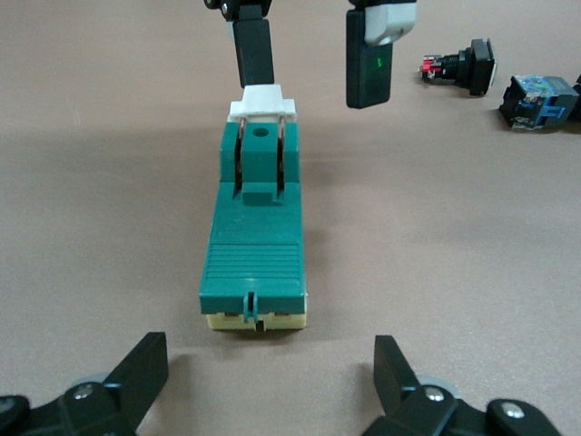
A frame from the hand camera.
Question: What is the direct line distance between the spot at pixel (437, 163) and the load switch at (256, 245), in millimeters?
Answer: Approximately 160 mm.

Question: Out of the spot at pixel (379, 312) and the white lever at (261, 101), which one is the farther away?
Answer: The white lever at (261, 101).

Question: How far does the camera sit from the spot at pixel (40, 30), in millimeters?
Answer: Approximately 423 mm.

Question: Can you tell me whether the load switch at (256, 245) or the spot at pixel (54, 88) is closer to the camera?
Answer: The load switch at (256, 245).

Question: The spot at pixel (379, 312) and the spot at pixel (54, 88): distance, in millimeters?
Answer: Approximately 346 mm.

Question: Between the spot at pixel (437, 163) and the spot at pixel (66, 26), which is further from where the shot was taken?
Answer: The spot at pixel (66, 26).

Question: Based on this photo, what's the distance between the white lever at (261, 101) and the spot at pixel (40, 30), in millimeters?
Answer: Approximately 394 mm.

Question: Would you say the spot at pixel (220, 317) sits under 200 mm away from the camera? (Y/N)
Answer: Y.

